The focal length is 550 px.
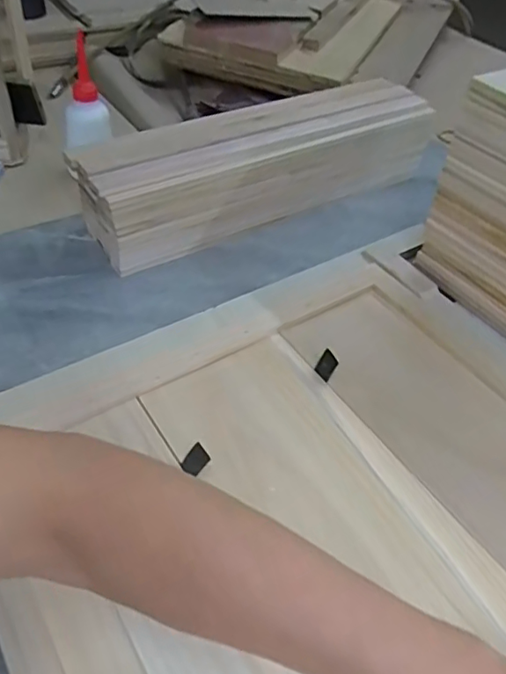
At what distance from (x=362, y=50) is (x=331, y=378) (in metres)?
0.672

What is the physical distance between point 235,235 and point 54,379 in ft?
0.902

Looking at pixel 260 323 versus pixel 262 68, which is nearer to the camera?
pixel 260 323

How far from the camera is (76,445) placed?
0.267m

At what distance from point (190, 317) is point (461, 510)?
0.976 ft

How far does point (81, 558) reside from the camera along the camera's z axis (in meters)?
0.245

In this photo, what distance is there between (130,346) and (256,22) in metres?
0.661

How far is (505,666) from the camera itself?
10.15 inches

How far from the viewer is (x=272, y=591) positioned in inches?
9.85

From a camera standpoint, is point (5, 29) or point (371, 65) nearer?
point (5, 29)

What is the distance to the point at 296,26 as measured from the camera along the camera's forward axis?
887 mm

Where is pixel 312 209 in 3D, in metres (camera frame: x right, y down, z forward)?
(0.075, -0.160, 0.684)

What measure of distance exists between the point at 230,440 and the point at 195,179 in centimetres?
27.7

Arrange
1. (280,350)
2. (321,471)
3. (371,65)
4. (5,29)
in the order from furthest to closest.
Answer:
(371,65) → (5,29) → (280,350) → (321,471)

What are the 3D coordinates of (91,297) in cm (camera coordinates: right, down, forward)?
(-16.6, -4.1, 56.5)

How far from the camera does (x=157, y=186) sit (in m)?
0.542

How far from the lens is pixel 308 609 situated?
0.819 ft

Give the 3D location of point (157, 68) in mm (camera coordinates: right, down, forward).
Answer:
(-182, -514, 1044)

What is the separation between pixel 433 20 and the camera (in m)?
1.035

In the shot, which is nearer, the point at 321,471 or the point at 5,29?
the point at 321,471

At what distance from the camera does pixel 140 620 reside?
330mm

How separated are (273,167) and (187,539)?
45.9 centimetres

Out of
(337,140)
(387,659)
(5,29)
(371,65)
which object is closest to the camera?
(387,659)
